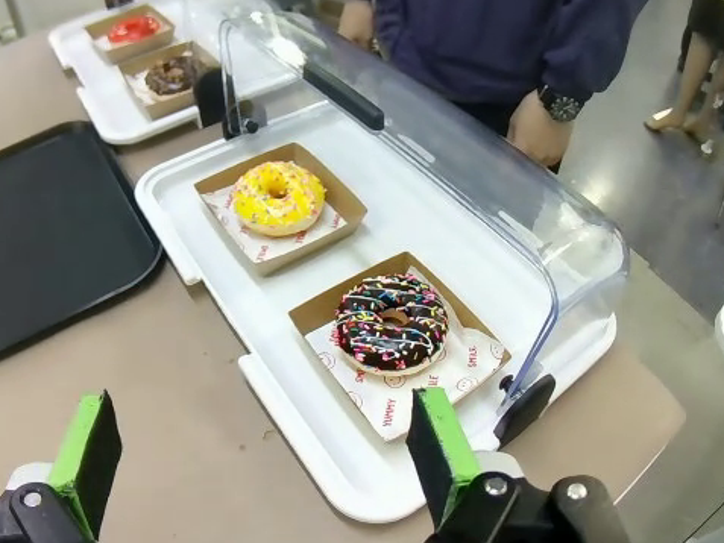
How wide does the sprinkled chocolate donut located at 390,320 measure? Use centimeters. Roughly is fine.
9 centimeters
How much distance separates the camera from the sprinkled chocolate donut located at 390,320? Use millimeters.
439 millimeters
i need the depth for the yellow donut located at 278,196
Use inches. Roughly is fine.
23 inches
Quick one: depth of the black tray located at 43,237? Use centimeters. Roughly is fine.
60 centimeters
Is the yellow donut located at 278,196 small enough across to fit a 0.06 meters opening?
No
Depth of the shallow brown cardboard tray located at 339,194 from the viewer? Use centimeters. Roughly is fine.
56 centimeters
